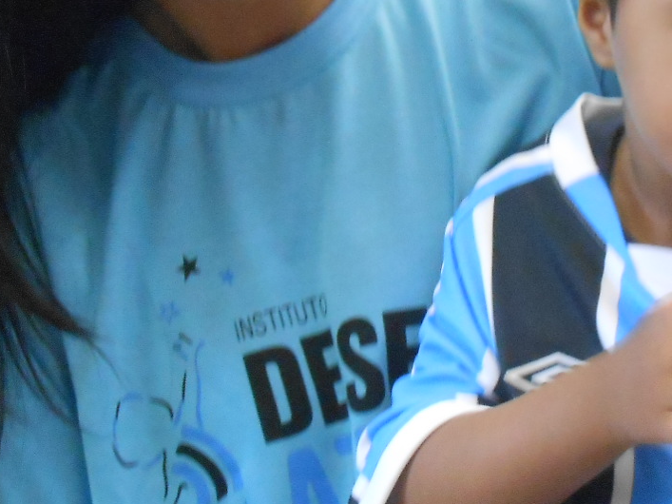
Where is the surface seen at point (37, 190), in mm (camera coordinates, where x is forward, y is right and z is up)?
(887, -194, 41)

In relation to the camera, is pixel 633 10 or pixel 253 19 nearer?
pixel 633 10

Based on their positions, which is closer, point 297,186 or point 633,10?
point 633,10

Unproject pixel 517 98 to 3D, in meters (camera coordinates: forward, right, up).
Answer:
(0.89, 0.12, 0.10)

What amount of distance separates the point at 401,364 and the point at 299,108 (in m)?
0.18

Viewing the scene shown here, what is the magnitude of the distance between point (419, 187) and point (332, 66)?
0.33 feet

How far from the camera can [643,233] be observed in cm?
78

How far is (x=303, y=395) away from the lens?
86 centimetres

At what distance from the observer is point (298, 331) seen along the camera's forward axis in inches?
33.6

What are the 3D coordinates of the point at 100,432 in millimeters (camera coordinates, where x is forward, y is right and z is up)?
(868, -148, -113)

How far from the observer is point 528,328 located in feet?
2.54

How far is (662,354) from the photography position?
0.64m

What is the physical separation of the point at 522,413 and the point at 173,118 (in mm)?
326

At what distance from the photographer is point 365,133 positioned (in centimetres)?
87

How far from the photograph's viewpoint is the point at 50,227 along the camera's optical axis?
0.88m

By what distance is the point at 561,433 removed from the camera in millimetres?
687

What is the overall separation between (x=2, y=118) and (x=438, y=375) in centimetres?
33

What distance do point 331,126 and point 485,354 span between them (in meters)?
0.19

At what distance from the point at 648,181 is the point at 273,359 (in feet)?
0.86

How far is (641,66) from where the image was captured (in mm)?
728
